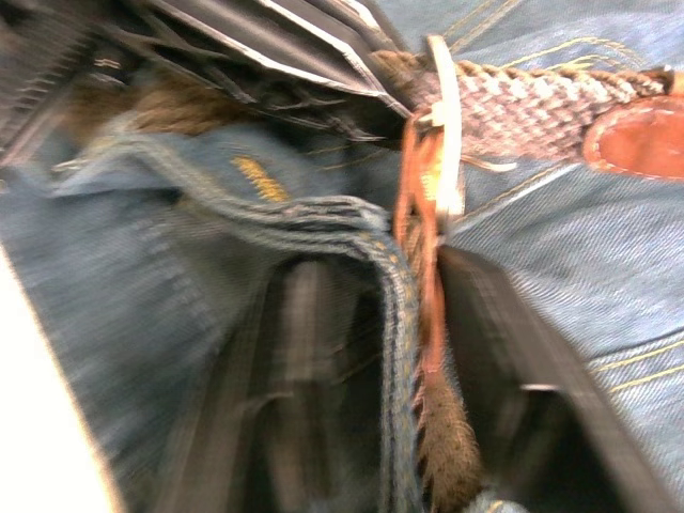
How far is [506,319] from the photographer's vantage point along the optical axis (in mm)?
67

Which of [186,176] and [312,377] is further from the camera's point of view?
[186,176]

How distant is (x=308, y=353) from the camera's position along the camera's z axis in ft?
0.207

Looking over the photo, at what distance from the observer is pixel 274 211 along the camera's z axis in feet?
0.277

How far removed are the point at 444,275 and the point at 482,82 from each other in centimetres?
4.8

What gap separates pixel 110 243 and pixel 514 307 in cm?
10.4

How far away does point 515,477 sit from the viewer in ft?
0.207

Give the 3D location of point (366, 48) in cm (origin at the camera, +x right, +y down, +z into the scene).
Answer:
(0.5, -4.5, 9.3)

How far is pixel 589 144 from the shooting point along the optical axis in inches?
3.92

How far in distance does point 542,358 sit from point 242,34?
8.1 cm

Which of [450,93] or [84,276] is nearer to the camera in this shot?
[450,93]

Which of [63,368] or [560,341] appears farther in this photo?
[63,368]

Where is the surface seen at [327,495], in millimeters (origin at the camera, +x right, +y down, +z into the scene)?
(-2, 37, 63)

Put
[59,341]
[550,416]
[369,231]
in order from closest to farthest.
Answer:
[550,416] < [369,231] < [59,341]

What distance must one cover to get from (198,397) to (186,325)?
0.055 meters

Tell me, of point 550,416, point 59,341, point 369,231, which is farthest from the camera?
point 59,341

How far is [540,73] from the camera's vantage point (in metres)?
0.095

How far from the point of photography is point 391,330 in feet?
0.243

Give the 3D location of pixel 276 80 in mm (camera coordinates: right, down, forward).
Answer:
(-14, -37, 92)

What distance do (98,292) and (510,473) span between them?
10.3cm

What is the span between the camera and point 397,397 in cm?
7.3

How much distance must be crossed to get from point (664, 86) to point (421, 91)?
51 mm

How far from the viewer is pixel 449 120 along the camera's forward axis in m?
0.085
